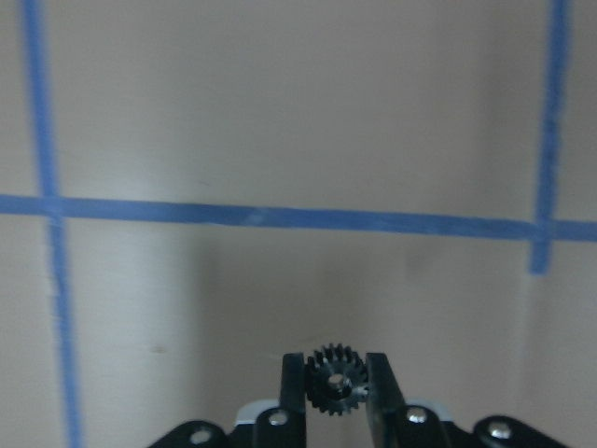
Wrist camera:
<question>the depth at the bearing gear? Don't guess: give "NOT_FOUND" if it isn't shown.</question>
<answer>5.5 inches.</answer>
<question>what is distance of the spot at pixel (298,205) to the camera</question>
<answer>8.4 inches.</answer>
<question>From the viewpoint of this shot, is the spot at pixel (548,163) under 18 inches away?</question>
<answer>Yes.</answer>
